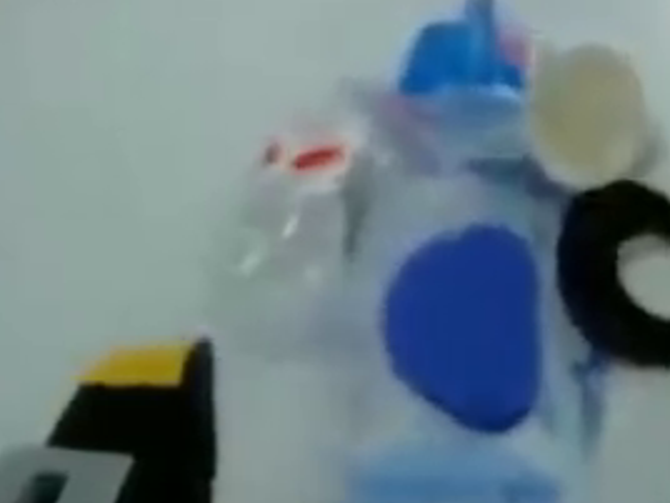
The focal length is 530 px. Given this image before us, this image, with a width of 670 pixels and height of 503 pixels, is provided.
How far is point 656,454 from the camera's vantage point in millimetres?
201

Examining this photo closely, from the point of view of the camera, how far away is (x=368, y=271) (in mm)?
265

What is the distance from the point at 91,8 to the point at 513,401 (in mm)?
534

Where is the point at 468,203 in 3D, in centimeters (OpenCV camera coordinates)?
(7.3, -2.6, 28.5)

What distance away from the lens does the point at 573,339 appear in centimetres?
23.7

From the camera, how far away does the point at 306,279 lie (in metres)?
0.282

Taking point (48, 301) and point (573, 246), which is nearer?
point (573, 246)

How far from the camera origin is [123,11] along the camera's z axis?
1.566 feet

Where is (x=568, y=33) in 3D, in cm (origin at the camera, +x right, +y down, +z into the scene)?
(20.0, -18.8, 40.3)

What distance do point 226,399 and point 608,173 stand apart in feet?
0.708

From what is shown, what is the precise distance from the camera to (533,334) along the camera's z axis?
0.784ft

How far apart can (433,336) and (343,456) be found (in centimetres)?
7.0

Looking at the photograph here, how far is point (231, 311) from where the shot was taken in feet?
0.900

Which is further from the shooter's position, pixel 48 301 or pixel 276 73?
pixel 276 73

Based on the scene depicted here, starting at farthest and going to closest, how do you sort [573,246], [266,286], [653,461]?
[266,286] → [573,246] → [653,461]

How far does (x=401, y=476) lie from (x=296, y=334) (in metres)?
0.090

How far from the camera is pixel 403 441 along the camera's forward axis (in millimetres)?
216

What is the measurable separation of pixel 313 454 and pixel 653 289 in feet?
0.638

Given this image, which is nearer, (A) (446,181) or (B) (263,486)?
(B) (263,486)

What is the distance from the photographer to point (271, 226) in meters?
0.297

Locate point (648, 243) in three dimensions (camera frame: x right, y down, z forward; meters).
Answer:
(0.177, 0.002, 0.269)

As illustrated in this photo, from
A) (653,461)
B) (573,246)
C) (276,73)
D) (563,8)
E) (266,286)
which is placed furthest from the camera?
(563,8)

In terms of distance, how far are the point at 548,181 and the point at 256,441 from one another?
21.2 centimetres
